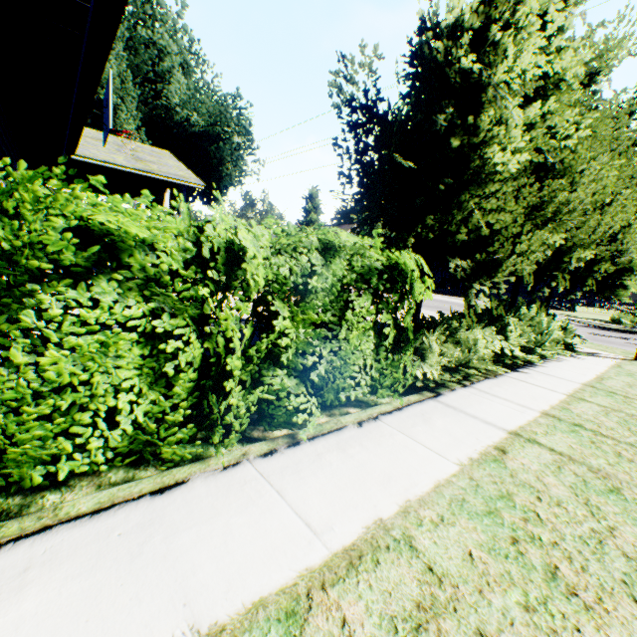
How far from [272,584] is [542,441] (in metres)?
3.71

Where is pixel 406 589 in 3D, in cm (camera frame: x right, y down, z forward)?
(53, 163, 192)

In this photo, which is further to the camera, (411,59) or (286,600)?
(411,59)

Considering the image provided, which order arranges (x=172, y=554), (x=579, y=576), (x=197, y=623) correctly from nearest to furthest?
(x=197, y=623), (x=172, y=554), (x=579, y=576)

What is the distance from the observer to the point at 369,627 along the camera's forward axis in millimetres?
1694

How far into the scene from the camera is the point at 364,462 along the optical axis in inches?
123

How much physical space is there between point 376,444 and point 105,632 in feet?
8.40

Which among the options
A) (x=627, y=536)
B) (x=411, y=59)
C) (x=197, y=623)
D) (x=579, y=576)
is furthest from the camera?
(x=411, y=59)

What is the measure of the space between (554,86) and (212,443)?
7.85 metres

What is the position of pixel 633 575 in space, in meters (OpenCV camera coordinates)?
(2.17, 1.77, 2.19)

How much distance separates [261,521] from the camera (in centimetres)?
230

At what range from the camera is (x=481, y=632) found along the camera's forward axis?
1731 millimetres

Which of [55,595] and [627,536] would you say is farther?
[627,536]

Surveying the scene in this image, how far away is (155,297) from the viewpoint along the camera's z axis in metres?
2.39

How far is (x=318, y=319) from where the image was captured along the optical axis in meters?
3.15

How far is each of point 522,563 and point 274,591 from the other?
1.69 meters

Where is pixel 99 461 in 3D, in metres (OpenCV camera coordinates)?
(-1.45, 0.94, 2.10)

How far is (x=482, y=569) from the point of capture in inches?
83.0

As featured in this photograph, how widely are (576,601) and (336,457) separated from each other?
1888 millimetres

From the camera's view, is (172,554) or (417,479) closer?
(172,554)

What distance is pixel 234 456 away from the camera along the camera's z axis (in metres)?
2.99

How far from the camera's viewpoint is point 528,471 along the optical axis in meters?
3.29

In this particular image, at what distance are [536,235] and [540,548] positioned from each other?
11.8 feet
